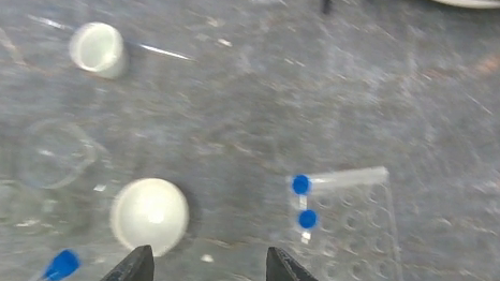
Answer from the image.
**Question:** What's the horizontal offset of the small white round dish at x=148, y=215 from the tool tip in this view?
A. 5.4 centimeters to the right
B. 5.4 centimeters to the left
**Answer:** B

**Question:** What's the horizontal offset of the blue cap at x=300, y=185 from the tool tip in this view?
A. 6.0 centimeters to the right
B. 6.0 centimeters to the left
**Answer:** A

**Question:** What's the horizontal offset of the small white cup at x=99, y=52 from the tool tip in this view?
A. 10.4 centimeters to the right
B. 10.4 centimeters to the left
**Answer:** B

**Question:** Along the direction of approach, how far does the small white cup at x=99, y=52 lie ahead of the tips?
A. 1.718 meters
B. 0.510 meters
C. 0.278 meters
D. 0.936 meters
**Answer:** C

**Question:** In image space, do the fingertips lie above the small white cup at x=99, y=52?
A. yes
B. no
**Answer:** B

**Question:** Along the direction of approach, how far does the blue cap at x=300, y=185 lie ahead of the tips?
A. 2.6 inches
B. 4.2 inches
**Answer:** B

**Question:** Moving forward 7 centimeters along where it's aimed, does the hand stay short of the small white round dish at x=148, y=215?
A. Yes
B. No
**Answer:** A

